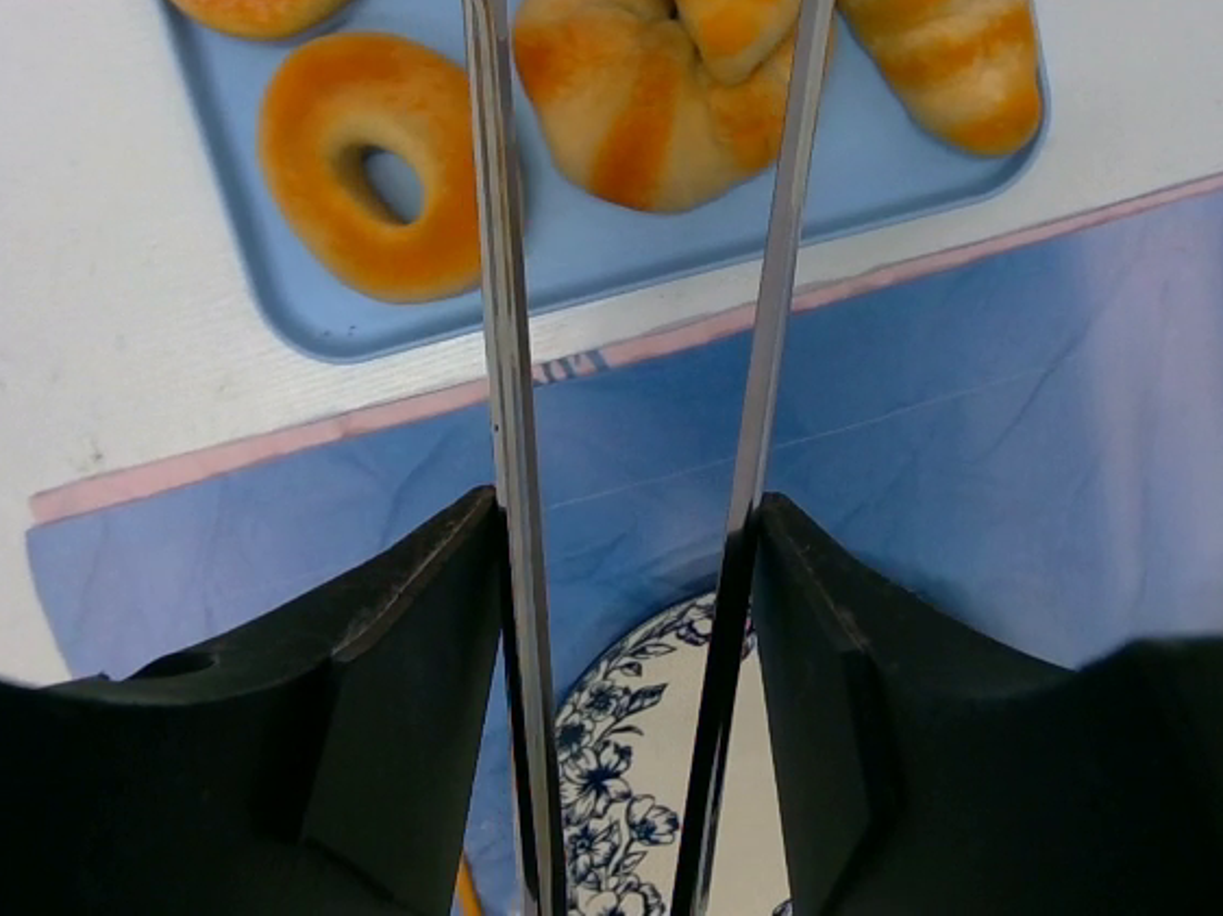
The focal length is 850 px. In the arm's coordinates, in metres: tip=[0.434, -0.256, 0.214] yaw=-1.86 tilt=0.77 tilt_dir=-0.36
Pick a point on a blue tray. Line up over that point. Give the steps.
Blue tray: at (878, 170)
Spot straight below the gripper: (618, 393)
Gap right in the picture ≈ 0.099 m
Gap up in the picture ≈ 0.086 m
Picture right, in the arm's axes = (cos(yaw), sin(yaw)) = (cos(-1.86), sin(-1.86)) = (-0.285, -0.958)
Picture up, in the arm's axes = (-sin(yaw), cos(yaw)) = (0.958, -0.285)
Move = gap right × picture right + gap up × picture up = 0.099 × (-0.285, -0.958) + 0.086 × (0.958, -0.285) = (0.054, -0.119) m
Goal = tip + move = (0.434, -0.256) + (0.054, -0.119) = (0.488, -0.375) m
Distance to move = √(0.054² + (-0.119)²) = 0.131 m
Lined up before moving (within 0.02 m)? 0.131 ≥ 0.02, so no
